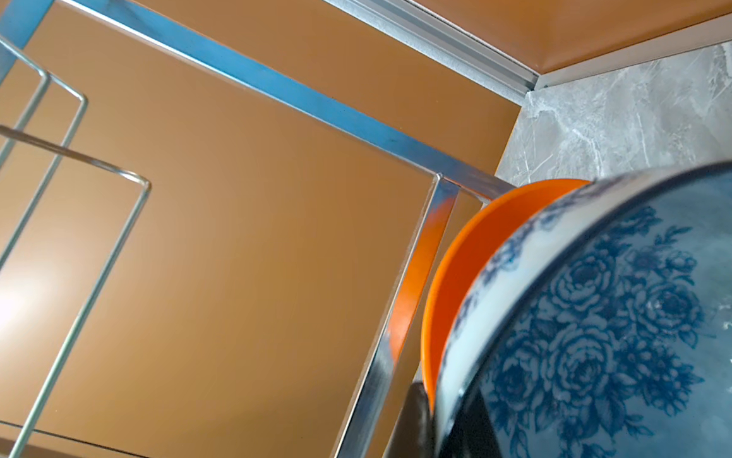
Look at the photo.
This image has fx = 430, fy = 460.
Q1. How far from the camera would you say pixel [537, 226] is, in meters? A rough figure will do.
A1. 0.08 m

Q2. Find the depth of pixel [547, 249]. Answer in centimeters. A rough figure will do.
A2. 7 cm

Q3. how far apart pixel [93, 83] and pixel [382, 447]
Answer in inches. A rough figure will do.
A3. 22 in

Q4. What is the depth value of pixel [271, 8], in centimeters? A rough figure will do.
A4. 56 cm

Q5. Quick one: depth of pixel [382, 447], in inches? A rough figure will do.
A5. 23 in

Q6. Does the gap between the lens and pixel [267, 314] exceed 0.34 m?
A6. Yep

